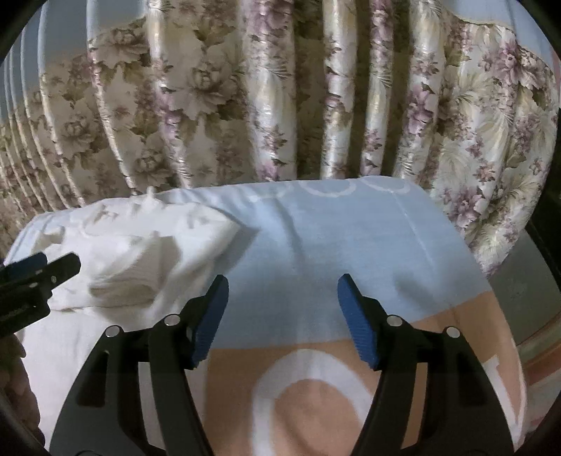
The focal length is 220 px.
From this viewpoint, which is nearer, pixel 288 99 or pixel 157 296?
pixel 157 296

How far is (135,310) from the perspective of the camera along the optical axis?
166 mm

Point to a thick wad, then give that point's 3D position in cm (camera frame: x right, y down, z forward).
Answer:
(123,291), at (-15.7, 6.7, 16.7)

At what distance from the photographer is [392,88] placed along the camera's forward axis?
1.135 ft

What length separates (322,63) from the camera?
0.363 meters

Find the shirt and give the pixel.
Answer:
[140, 252]

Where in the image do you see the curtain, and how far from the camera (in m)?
[245,91], 0.405 m

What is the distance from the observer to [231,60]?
0.371 m

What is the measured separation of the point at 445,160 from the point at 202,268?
0.592 m

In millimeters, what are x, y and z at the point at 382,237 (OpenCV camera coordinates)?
(120, 15, 234)

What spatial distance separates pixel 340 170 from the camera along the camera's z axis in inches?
18.16

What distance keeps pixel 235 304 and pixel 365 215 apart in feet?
0.619

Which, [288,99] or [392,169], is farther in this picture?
[392,169]

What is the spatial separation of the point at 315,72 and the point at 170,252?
43.8 centimetres

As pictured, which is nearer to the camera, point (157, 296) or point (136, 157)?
point (157, 296)

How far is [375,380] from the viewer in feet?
0.410

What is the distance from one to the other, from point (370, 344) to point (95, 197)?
77.9 cm

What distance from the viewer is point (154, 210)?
0.916ft

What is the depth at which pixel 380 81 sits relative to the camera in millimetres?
321

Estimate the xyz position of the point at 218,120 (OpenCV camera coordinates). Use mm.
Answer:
(-147, -245, 458)
